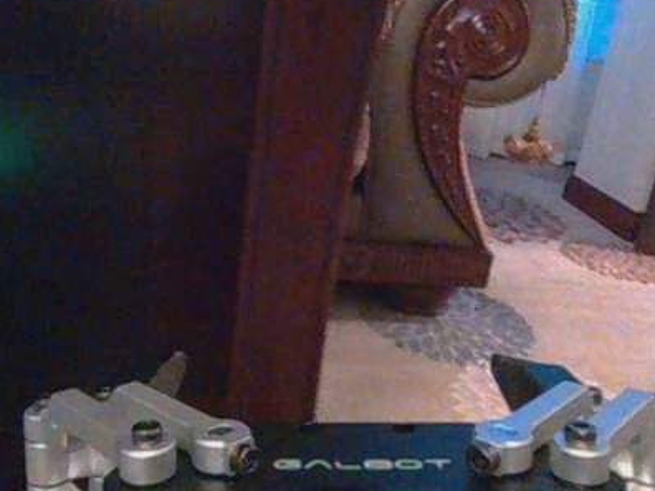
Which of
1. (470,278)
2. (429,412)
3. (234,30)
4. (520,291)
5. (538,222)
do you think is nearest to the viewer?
(234,30)

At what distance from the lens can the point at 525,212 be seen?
2204 mm

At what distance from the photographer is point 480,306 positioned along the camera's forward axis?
1.47 metres

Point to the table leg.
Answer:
(283, 147)

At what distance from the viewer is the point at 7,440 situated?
0.46 metres

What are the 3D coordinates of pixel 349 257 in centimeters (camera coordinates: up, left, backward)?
(-2.2, -4.3, -124.3)

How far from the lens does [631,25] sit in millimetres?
2033

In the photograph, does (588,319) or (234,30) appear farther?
(588,319)

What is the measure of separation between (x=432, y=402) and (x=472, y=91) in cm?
55.4

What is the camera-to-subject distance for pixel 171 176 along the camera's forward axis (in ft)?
1.35

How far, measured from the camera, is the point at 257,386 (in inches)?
19.06

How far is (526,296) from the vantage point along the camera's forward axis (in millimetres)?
1560

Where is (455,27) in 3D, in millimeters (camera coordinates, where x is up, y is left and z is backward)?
(376, -221, -1100)

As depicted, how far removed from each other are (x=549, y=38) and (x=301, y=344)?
890mm

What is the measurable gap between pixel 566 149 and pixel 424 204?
1.78 meters

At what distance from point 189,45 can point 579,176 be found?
7.221ft

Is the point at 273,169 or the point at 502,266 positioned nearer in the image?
the point at 273,169

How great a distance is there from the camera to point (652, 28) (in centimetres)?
192.6
